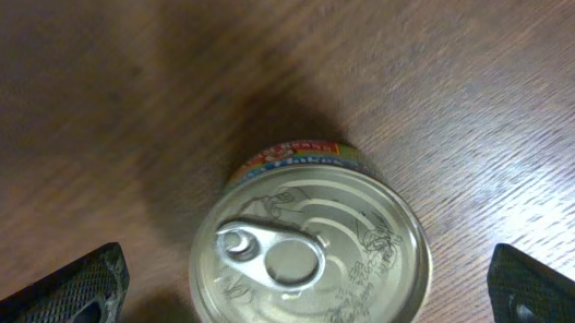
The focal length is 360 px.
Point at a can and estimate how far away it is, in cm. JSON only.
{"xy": [311, 259], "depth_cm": 10.9}
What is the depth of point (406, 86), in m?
0.128
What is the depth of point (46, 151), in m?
0.130
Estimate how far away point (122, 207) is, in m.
0.137
